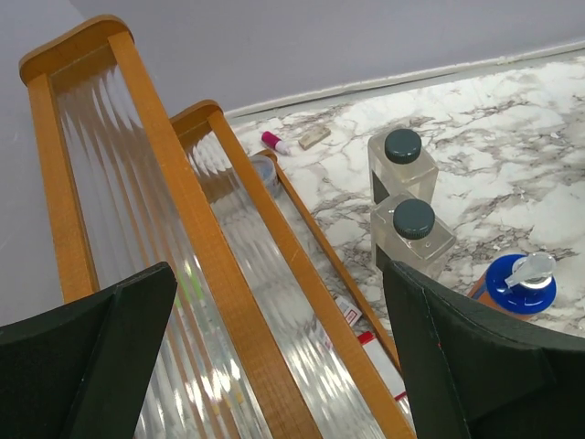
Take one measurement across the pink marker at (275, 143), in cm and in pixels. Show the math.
Real size ≈ 5.9 cm
Edge pixels: (262, 135), (290, 153)
Apparent size = sqrt((290 - 262)^2 + (153 - 135)^2) = 33 px
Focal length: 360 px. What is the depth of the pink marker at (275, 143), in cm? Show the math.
Depth = focal length * real size / apparent size = 360 * 5.9 / 33 = 64.4 cm
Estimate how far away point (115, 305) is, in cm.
10.0
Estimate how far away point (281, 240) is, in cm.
35.3
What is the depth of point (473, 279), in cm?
45.3
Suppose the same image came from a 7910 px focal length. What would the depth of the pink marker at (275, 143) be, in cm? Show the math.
Depth = focal length * real size / apparent size = 7910 * 5.9 / 33 = 1414.2 cm
